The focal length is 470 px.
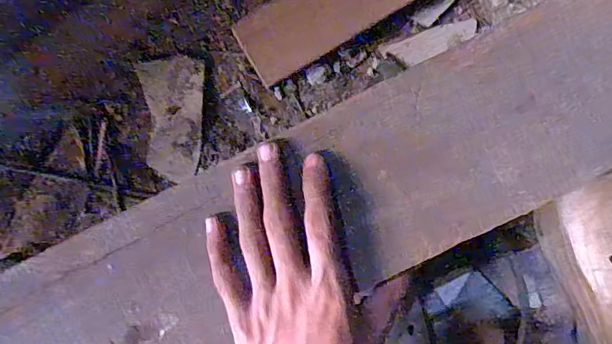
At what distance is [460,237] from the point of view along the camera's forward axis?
11.62 inches

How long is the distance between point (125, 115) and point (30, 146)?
0.260 feet

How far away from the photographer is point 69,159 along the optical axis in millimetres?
397

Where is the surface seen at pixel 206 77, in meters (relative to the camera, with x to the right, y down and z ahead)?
(-0.086, -0.082, 0.403)

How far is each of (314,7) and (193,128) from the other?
147mm

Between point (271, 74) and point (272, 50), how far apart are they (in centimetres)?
2.0

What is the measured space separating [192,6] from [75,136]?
15.0 cm

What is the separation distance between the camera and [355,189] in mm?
292

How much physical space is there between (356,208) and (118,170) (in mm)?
230

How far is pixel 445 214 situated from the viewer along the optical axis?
0.295 meters

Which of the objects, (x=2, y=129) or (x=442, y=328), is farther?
(x=442, y=328)

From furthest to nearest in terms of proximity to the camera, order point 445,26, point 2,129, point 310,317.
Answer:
point 445,26, point 2,129, point 310,317

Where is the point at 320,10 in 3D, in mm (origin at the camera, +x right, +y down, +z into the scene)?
(13, -139, 400)

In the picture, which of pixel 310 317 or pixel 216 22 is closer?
pixel 310 317

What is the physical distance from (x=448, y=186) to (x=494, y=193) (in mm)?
29

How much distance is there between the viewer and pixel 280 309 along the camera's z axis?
27.6 cm

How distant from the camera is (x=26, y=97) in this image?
0.383 m

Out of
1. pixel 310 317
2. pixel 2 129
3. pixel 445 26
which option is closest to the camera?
pixel 310 317

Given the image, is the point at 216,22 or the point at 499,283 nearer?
the point at 216,22

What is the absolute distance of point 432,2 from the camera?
40.9 cm

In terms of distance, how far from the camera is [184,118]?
402 millimetres

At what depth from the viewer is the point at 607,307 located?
1.250ft

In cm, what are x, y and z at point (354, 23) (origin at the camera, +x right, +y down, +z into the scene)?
(4.1, -12.7, 40.0)
